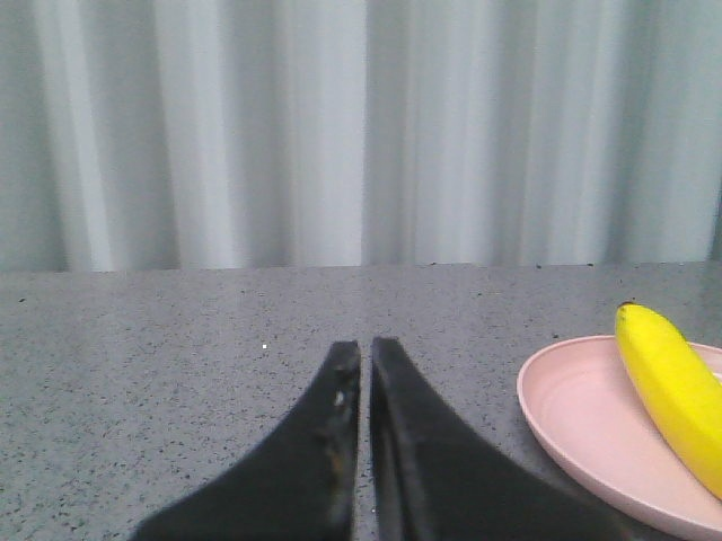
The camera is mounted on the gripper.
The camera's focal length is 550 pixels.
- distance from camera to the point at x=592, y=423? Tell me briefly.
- The depth at the point at x=592, y=423 is 351 mm.
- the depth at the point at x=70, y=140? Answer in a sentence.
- From where the picture was taken, the point at x=70, y=140 is about 610 mm away.
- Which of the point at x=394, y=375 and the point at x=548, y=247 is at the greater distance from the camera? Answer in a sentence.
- In this photo, of the point at x=394, y=375 and the point at x=548, y=247, the more distant one is the point at x=548, y=247.
